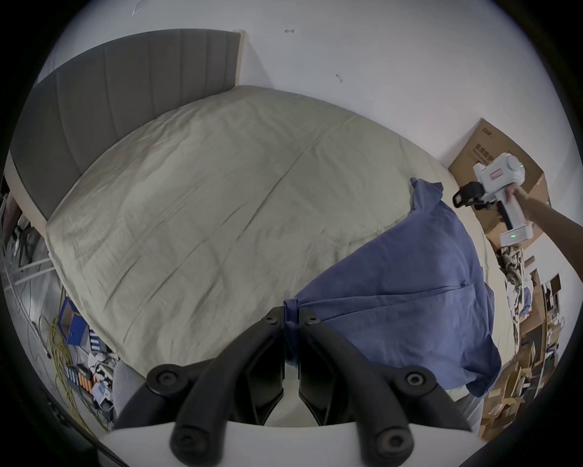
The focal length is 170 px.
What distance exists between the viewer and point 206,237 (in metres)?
0.200

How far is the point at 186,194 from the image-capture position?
0.230 metres

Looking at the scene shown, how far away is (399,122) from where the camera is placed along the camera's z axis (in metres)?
0.742

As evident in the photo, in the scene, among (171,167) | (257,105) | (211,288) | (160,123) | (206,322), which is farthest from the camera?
(257,105)

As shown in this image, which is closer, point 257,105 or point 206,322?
point 206,322

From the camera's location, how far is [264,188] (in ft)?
0.877

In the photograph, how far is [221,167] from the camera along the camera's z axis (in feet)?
0.908

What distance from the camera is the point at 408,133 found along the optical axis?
774mm

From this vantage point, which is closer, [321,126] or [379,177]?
[379,177]

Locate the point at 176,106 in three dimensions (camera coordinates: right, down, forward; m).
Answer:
(-0.447, -0.495, 0.446)

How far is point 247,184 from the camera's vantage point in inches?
10.47

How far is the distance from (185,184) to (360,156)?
0.426 m

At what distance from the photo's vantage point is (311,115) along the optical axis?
0.542m

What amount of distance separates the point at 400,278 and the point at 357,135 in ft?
1.676

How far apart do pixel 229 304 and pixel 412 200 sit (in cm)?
44.8

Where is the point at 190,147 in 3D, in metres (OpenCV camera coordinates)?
(-0.219, -0.188, 0.299)

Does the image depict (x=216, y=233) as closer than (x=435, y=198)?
Yes

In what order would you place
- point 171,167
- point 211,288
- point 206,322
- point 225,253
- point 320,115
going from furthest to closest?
point 320,115
point 171,167
point 225,253
point 211,288
point 206,322

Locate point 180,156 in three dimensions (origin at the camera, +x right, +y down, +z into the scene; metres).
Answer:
(-0.224, -0.156, 0.277)

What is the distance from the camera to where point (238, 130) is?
0.369 m

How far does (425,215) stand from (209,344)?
1.546ft

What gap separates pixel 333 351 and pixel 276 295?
0.417ft

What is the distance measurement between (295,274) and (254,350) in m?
0.140
